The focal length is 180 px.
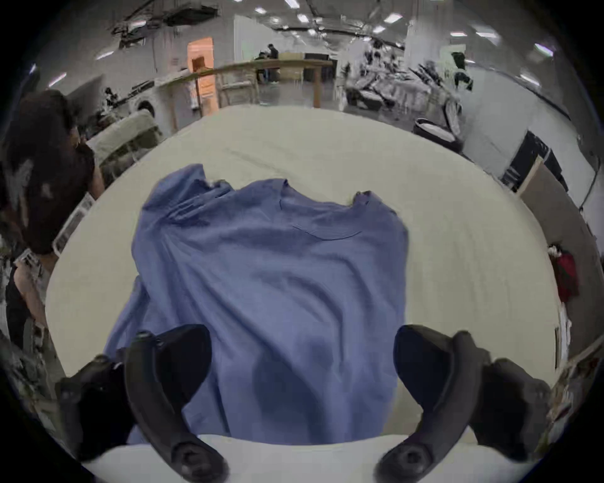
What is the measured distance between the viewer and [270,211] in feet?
0.81

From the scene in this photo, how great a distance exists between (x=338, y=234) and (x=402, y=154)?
0.40 meters

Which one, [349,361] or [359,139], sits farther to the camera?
[359,139]

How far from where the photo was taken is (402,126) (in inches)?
89.50

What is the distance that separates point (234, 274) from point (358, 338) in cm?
14.9

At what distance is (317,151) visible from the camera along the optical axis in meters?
0.37

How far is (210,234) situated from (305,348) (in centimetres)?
18.0

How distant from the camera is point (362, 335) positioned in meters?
0.15

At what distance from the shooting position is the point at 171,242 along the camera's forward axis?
8.15 inches

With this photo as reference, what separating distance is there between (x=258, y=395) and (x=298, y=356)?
2.14 inches

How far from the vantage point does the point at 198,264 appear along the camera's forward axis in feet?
0.63

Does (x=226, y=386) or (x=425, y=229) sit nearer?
(x=226, y=386)

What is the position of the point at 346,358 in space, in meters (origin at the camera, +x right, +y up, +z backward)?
(0.042, -0.109, -0.142)

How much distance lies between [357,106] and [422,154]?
3.16 m

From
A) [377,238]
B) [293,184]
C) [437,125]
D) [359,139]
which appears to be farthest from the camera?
[437,125]

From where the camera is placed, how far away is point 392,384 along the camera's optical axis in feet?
0.40

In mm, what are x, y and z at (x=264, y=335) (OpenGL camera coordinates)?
(-36, -87, -151)

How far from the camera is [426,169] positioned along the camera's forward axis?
392 mm

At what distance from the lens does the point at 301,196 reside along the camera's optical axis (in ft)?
0.88

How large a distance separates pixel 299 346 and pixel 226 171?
32.0 cm

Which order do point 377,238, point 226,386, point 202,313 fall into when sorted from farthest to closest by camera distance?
point 377,238, point 202,313, point 226,386

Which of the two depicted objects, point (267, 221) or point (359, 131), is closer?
point (267, 221)

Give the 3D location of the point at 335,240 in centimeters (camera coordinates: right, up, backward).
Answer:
(4.2, 0.2, -22.2)
